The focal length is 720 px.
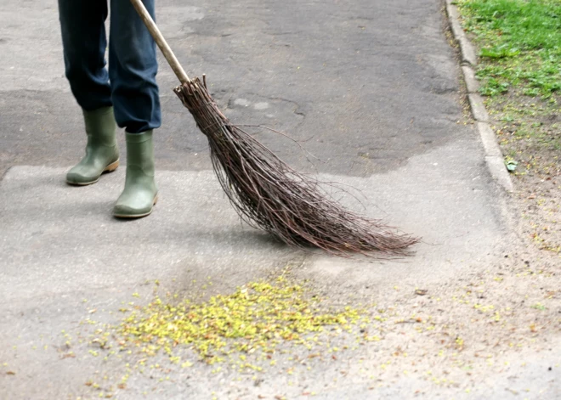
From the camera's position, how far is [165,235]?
3648mm

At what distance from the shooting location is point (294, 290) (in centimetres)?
313

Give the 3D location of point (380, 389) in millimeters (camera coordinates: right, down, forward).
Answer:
(351, 666, 2545)

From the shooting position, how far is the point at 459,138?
16.1 ft

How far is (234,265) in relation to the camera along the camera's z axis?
11.1 ft

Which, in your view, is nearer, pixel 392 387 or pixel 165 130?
pixel 392 387

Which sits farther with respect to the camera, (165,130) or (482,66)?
(482,66)

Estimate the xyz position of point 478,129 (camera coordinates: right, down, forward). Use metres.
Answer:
(1.37, -0.49, 5.00)

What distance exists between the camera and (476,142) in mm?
4824

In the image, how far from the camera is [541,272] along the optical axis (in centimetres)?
328

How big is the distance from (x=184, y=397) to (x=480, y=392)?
103cm

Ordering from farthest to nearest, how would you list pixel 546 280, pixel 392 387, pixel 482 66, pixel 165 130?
pixel 482 66, pixel 165 130, pixel 546 280, pixel 392 387

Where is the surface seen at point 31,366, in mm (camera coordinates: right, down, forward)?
(-925, 618, 2688)

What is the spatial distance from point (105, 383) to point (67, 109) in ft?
10.5

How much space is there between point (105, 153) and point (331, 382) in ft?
7.22

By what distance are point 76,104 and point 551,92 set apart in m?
3.59

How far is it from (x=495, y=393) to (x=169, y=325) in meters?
1.26

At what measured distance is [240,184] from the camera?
137 inches

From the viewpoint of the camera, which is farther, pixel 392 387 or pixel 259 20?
pixel 259 20

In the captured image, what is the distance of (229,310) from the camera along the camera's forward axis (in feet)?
9.85

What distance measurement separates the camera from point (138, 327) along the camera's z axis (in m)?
2.90

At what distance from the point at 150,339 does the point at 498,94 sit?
3.74 meters

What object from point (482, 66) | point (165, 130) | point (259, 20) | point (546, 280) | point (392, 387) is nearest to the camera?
point (392, 387)
